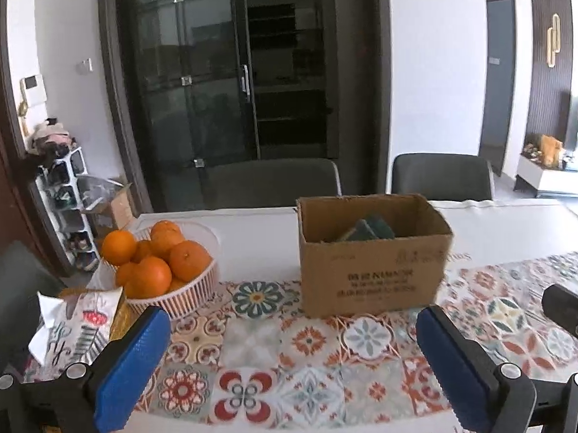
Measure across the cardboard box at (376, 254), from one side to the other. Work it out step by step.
True span ≈ 21.5 cm
Edge pixels: (373, 194), (379, 314)
Span in the image = √((379 − 373)² + (314 − 194)²) = 120 px
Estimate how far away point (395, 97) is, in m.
1.420
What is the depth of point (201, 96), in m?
1.539
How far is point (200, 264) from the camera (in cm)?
48.5
